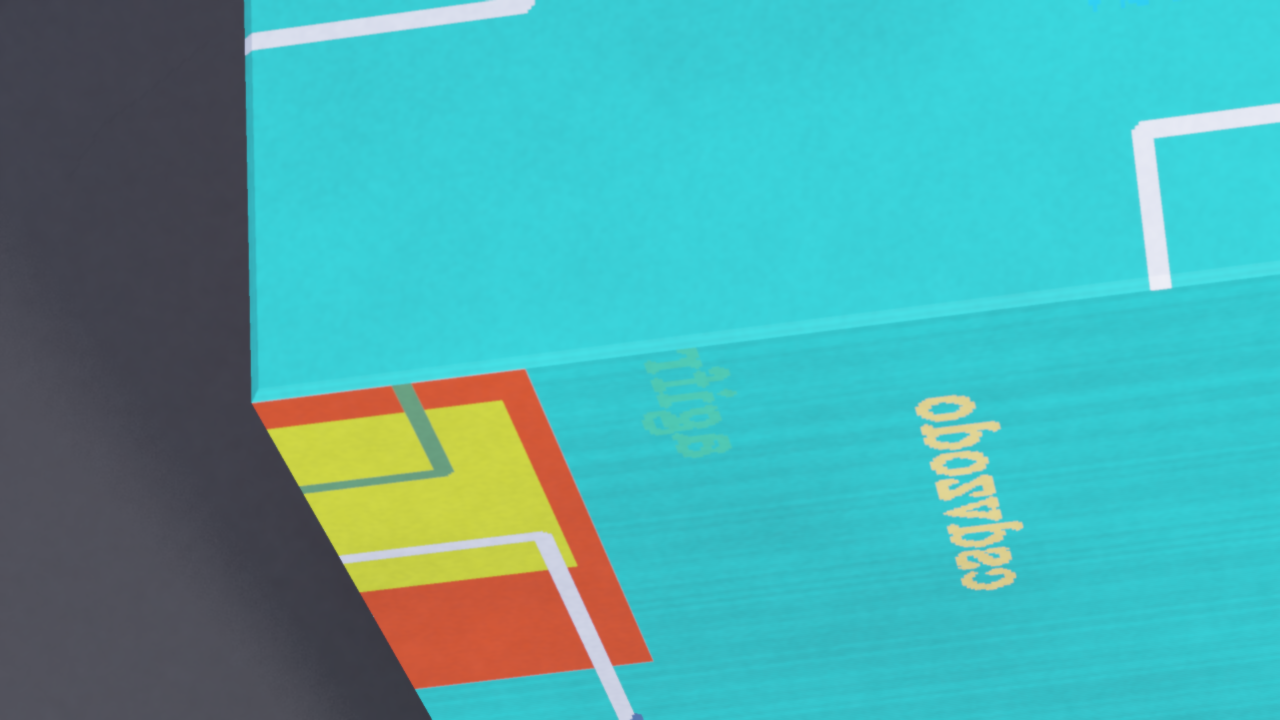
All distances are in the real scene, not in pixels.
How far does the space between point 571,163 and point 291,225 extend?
24 mm

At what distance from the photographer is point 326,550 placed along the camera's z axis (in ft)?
2.28

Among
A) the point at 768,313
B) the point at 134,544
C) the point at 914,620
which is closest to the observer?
the point at 768,313

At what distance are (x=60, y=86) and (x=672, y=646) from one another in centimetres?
34.0

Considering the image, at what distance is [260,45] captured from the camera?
386 millimetres

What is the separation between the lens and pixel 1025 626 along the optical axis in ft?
1.39

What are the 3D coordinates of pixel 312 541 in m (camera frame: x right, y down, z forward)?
(-0.050, 0.028, 0.696)

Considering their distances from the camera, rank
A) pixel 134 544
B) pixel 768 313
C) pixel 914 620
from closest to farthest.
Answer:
pixel 768 313
pixel 914 620
pixel 134 544

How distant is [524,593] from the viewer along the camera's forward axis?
410 millimetres

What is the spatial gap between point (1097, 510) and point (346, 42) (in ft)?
0.26

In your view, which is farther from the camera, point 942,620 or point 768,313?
point 942,620

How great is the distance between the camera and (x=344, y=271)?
0.38 m

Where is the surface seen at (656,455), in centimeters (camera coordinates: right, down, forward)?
(0.1, 0.8, 38.5)

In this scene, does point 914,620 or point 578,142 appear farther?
point 914,620

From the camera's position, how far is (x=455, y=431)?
14.92 inches

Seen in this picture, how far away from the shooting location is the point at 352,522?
0.39 meters

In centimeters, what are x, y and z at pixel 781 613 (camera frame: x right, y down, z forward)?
(1.3, 2.3, 41.7)

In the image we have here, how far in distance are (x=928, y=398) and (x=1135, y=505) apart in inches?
1.21

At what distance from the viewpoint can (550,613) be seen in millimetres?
414

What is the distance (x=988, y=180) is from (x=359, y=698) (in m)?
0.33

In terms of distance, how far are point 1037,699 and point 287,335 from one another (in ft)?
0.33

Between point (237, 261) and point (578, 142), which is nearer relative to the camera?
point (578, 142)

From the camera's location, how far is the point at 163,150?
0.73 metres
